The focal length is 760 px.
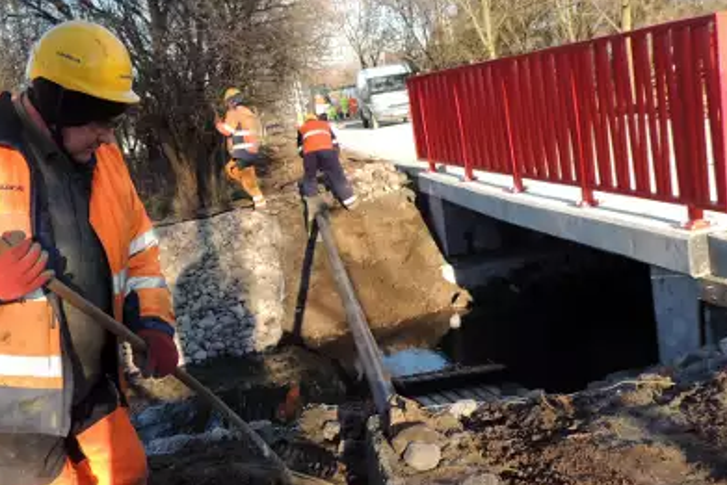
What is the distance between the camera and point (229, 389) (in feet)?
28.2

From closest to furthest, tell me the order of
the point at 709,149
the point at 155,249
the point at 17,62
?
the point at 155,249 < the point at 709,149 < the point at 17,62

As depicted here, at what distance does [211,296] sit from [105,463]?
7386mm

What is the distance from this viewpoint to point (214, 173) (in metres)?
12.5

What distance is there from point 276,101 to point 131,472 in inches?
433

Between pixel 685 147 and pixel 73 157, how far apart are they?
3.88 metres

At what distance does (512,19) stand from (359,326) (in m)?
17.9

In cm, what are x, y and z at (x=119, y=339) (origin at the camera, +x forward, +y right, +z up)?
(253, -82, -33)

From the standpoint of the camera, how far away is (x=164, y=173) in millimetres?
12717

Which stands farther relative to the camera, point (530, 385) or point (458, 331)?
point (458, 331)

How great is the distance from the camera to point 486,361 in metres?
8.50

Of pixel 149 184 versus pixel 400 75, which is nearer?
pixel 149 184

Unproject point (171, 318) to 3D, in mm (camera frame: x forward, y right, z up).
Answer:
(2809, -714, -284)

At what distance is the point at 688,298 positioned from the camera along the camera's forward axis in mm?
5285

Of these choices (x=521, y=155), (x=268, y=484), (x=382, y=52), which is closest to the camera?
(x=268, y=484)

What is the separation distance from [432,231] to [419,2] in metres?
23.8

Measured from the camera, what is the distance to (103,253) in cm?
245

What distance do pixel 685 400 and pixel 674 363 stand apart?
3.76 ft

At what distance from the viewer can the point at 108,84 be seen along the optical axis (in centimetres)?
224

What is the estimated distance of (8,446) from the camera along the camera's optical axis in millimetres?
2152

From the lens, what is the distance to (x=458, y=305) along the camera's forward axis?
398 inches

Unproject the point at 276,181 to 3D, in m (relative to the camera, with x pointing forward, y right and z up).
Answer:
(13.38, -1.54, 1.07)

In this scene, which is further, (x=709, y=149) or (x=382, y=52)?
(x=382, y=52)
